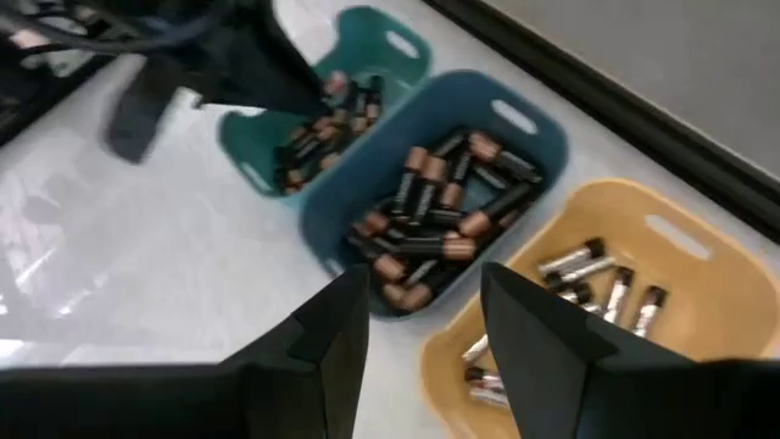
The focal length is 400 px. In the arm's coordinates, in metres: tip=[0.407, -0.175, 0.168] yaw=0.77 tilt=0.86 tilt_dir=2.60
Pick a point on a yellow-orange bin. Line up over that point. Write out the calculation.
Yellow-orange bin: pixel (720, 304)
Where the gripper would land: (476, 350)
Gap right in the image ~ 0.121 m
Gap up in the image ~ 0.015 m
Image right, in the arm's axes = (cos(yaw), sin(yaw)) = (cos(0.77), sin(0.77)) = (0.718, 0.696)
Image up, in the arm's axes = (-sin(yaw), cos(yaw)) = (-0.696, 0.718)
Move = gap right * image right + gap up * image up = 0.121 * (0.718, 0.696) + 0.015 * (-0.696, 0.718) = (0.076, 0.095) m
Target = tip + move = (0.407, -0.175) + (0.076, 0.095) = (0.483, -0.080) m
Distance to move = sqrt(0.076**2 + 0.095**2) = 0.122 m
Lined up before moving (within 0.02 m)? 0.122 >= 0.02, so no
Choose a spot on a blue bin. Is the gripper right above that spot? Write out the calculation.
Blue bin: pixel (535, 139)
Where the gripper would land: (476, 350)
Gap right in the image ~ 0.050 m
Gap up in the image ~ 0.119 m
Image right, in the arm's axes = (cos(yaw), sin(yaw)) = (cos(0.77), sin(0.77)) = (0.718, 0.696)
Image up, in the arm's axes = (-sin(yaw), cos(yaw)) = (-0.696, 0.718)
Move = gap right * image right + gap up * image up = 0.050 * (0.718, 0.696) + 0.119 * (-0.696, 0.718) = (-0.047, 0.120) m
Target = tip + move = (0.407, -0.175) + (-0.047, 0.120) = (0.360, -0.055) m
Distance to move = sqrt((-0.047)**2 + 0.120**2) = 0.129 m
Lined up (within 0.02 m)? 0.129 >= 0.02, so no
